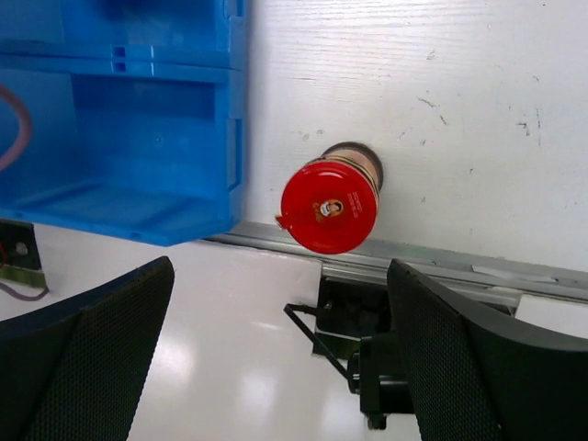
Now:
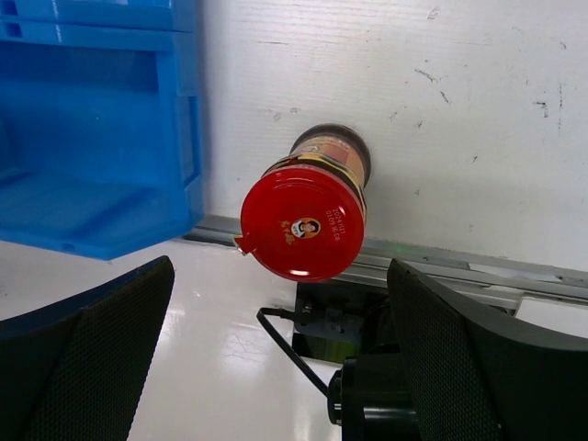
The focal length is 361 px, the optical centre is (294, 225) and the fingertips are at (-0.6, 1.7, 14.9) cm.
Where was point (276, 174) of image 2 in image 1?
[308, 167]
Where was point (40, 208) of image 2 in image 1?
[111, 208]
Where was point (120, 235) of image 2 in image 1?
[177, 228]
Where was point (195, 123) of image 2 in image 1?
[239, 141]
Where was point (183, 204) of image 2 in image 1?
[227, 205]
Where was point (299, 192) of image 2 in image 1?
[326, 179]
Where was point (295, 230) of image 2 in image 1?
[323, 210]
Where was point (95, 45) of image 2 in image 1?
[175, 77]
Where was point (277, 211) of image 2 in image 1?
[309, 195]
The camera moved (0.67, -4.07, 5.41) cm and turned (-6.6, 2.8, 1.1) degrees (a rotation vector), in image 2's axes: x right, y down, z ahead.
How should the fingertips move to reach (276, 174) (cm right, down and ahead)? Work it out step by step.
Same point in image 1: (308, 167)
Lens distortion: small
With the camera's turn undone = (308, 167) rotated by (6.6, -2.8, -1.1) degrees = (289, 123)
Disparity in y = 123 - 174 = -51 px
Pixels from centre = 123 - 225 = -102 px
Depth = (focal length · move down - pixels from centre · move ahead) / disparity = (361 · (-4.07) - (-102) · 5.41) / (-51) = (-1469.27 - (-551.82)) / (-51) = -917.45 / (-51) = 18.0 cm
Right of the camera = (x - centre x) · depth / focal length = (276 - 294) · 18.0 / 361 = -0.9 cm
Down from the camera = (y - centre y) · depth / focal length = (174 - 225) · 18.0 / 361 = -2.5 cm
Offset = (right, down, depth) - fingertips = (-0.9, -2.5, 18.0) - (-0.6, 1.7, 14.9) = (-0.3, -4.2, 3.1) cm
If I closed now, would that point be between the fingertips? no
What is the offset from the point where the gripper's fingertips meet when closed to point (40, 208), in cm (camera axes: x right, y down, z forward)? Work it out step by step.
Same point in image 1: (111, 208)
Lens distortion: small
With the camera's turn undone = (111, 208) rotated by (6.6, -2.8, -1.1) degrees = (85, 169)
Disparity in x = 85 - 40 = 45 px
Pixels from centre = 85 - 294 = -209 px
Depth = (focal length · move right - pixels from centre · move ahead) / disparity = (361 · 0.67 - (-209) · 5.41) / 45 = (241.87 - (-1130.69)) / 45 = 1372.56 / 45 = 30.5 cm
Right of the camera ≈ -21.7 cm
Down from the camera ≈ -1.5 cm
Offset = (right, down, depth) - fingertips = (-21.7, -1.5, 30.5) - (-0.6, 1.7, 14.9) = (-21.1, -3.2, 15.6) cm
If I closed now, would that point be between the fingertips? no
